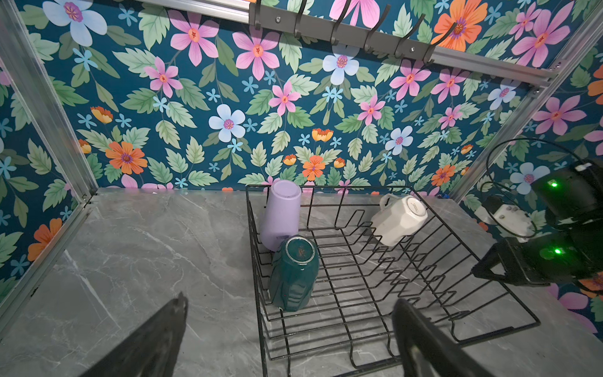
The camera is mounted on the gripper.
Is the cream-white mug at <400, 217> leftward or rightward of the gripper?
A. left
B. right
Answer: B
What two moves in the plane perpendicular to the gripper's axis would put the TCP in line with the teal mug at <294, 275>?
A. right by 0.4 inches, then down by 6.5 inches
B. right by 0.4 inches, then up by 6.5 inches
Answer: A
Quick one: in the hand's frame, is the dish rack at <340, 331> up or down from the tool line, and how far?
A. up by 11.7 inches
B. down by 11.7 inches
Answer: B
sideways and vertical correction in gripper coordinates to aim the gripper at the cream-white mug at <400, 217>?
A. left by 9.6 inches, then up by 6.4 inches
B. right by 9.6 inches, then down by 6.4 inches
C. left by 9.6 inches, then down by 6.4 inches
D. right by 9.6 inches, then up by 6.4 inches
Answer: B
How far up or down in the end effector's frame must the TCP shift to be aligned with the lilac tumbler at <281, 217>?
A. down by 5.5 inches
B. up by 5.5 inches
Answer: A
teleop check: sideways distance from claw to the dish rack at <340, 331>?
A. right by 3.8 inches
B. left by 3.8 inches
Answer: A
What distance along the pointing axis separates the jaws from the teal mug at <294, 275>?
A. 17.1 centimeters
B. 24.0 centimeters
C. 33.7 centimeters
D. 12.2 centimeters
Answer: A
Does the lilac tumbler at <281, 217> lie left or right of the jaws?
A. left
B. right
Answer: A
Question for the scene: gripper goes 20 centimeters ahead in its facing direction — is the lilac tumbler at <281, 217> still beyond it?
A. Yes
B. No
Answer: A
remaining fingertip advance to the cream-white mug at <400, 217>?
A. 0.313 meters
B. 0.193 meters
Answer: A
